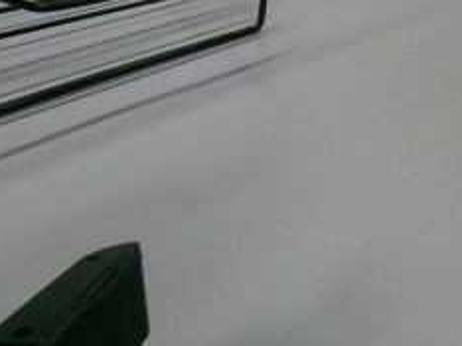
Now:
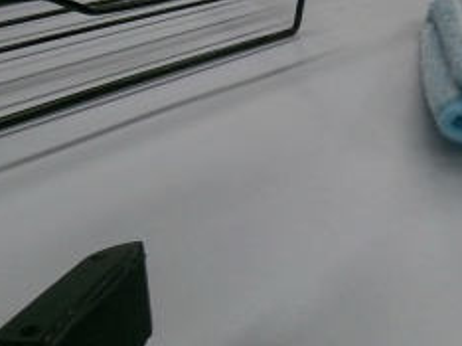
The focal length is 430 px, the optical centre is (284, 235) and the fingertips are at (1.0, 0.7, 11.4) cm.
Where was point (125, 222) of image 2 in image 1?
[104, 222]
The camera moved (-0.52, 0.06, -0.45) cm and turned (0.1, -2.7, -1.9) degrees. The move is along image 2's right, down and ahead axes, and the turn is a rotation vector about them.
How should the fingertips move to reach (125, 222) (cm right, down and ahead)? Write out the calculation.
Match in image 1: (104, 222)
Lens distortion: small
With the camera's turn undone = (104, 222) rotated by (-0.1, 2.7, 1.9) degrees = (128, 217)
Parallax in y = 217 - 222 = -5 px, too small to triangulate
Depth: about 16.5 cm
Right of the camera = (x - centre x) * depth / focal length = (125 - 284) * 16.5 / 430 = -6.1 cm
Down from the camera = (y - centre y) * depth / focal length = (222 - 235) * 16.5 / 430 = -0.5 cm
Offset = (right, down, depth) - fingertips = (-6.1, -0.5, 16.5) - (1.0, 0.7, 11.4) = (-7.1, -1.2, 5.1) cm
Between the fingers? no
